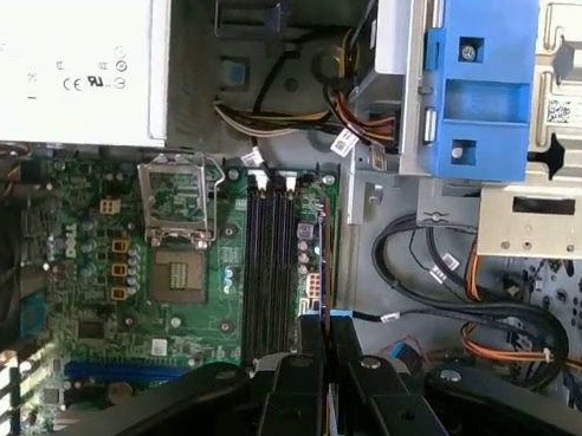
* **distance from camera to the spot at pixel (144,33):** 20.5 cm
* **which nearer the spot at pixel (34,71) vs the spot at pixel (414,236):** the spot at pixel (34,71)
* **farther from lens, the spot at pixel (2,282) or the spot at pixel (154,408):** the spot at pixel (2,282)
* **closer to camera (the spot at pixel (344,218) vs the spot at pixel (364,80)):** the spot at pixel (364,80)
